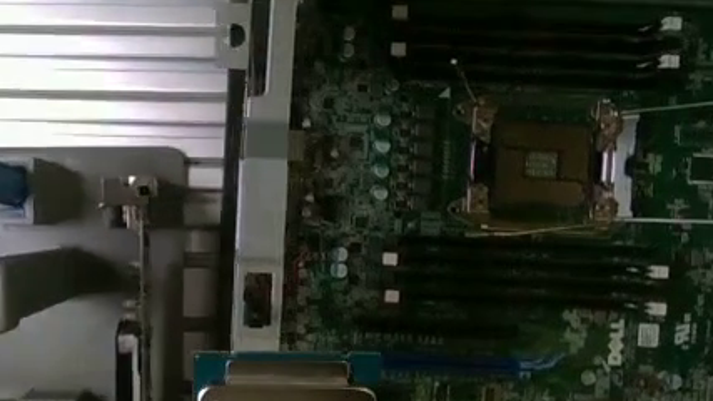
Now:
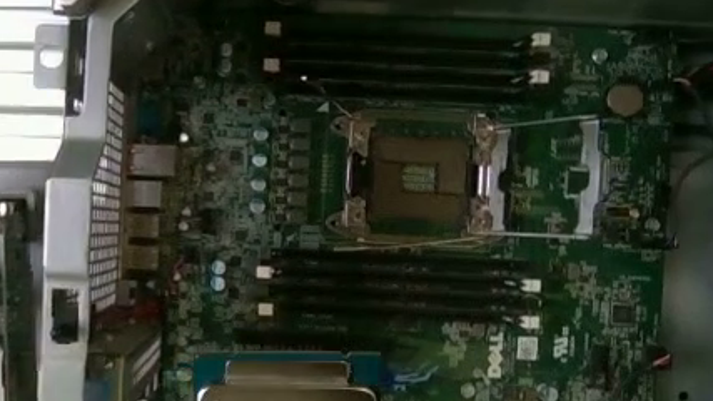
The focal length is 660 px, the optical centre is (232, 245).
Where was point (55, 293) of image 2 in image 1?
[249, 277]
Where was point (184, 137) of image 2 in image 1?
[307, 123]
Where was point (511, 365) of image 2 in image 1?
[632, 352]
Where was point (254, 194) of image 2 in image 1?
[376, 181]
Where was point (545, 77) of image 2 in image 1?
[675, 62]
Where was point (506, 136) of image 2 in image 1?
[634, 121]
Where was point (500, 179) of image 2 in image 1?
[626, 165]
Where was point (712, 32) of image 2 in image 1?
out of view
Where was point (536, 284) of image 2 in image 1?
[664, 271]
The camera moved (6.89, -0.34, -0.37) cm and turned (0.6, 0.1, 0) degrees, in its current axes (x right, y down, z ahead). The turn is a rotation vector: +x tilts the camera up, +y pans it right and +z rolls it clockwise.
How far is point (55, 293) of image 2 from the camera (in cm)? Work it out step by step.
Match in image 1: (249, 277)
Lens distortion: small
With the camera's turn undone = (249, 277) rotated by (-0.6, -0.1, 0) degrees = (248, 284)
Parallax in x = 248 - 55 = 193 px
Pixels from centre = 248 - 232 = 16 px
Depth = (focal length · move right - pixels from centre · move ahead) / parallax = (660 · 6.89 - 16 · (-0.37)) / 193 = (4547.4 - (-5.92)) / 193 = 4553.32 / 193 = 23.6 cm
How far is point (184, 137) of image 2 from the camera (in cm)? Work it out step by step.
Match in image 1: (307, 123)
Lens distortion: small
With the camera's turn undone = (307, 123) rotated by (-0.6, -0.1, 0) degrees = (306, 130)
Parallax in x = 306 - 184 = 122 px
Pixels from centre = 306 - 232 = 74 px
Depth = (focal length · move right - pixels from centre · move ahead) / parallax = (660 · 6.89 - 74 · (-0.37)) / 122 = (4547.4 - (-27.38)) / 122 = 4574.78 / 122 = 37.5 cm
